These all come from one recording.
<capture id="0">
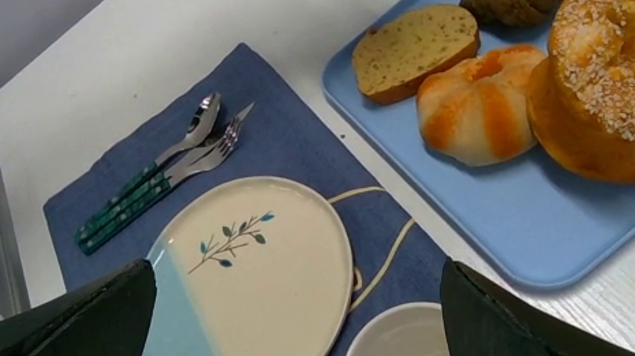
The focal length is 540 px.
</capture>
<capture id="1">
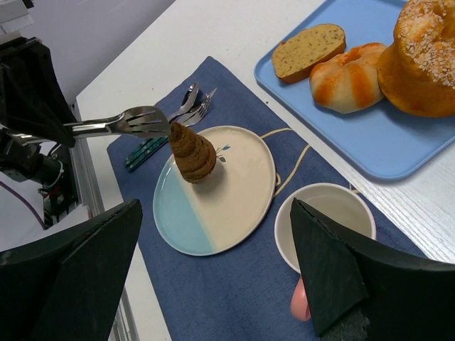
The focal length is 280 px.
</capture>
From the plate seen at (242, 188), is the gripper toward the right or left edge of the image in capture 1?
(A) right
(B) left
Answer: (B) left
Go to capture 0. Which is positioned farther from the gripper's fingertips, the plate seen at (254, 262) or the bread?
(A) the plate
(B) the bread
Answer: (B) the bread
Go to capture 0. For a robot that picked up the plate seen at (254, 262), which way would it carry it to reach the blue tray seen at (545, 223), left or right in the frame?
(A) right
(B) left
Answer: (A) right
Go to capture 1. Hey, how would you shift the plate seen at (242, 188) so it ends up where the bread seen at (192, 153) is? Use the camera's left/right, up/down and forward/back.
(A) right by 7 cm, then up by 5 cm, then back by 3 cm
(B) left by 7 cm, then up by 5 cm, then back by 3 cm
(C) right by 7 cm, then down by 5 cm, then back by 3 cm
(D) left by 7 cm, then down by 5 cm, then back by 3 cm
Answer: (B) left by 7 cm, then up by 5 cm, then back by 3 cm
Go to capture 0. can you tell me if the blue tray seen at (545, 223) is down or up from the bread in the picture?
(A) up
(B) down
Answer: (B) down
